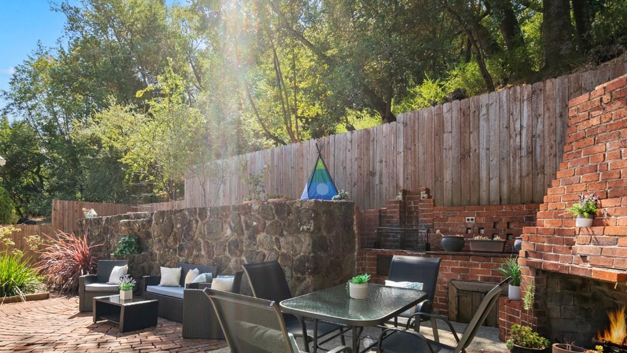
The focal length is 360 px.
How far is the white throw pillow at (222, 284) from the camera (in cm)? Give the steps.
Edge pixels: (211, 283), (234, 283)
Actual size ~ 28.2 cm
Apparent size = 234 - 211 = 23 px
Depth = focal length * actual size / apparent size = 360 * 28.2 / 23 = 441.4 cm
